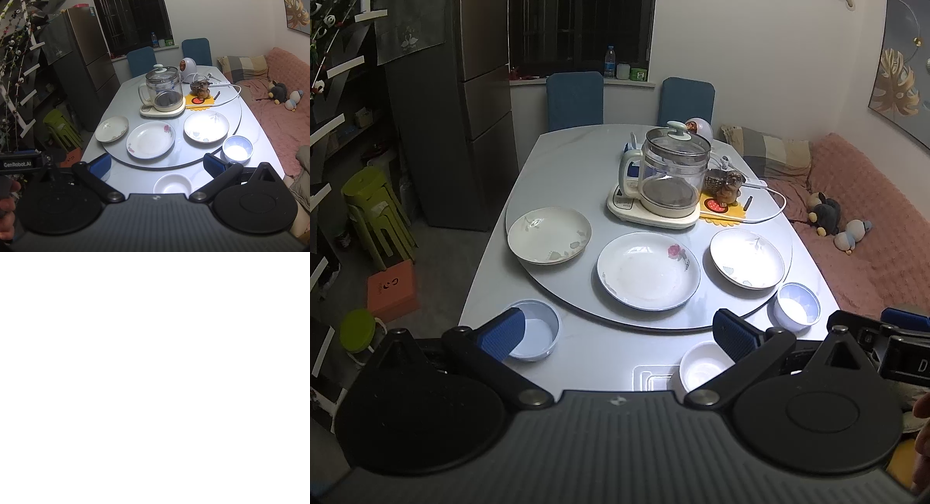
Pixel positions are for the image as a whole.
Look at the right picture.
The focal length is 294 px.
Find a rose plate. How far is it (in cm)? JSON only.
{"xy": [648, 270], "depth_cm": 58.4}
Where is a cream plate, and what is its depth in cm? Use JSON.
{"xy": [549, 234], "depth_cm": 68.2}
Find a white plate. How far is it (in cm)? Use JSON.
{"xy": [747, 258], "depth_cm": 65.9}
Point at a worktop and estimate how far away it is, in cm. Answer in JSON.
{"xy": [581, 163], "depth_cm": 97.1}
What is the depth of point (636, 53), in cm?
158.4
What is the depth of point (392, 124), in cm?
168.3
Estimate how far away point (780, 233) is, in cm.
75.1
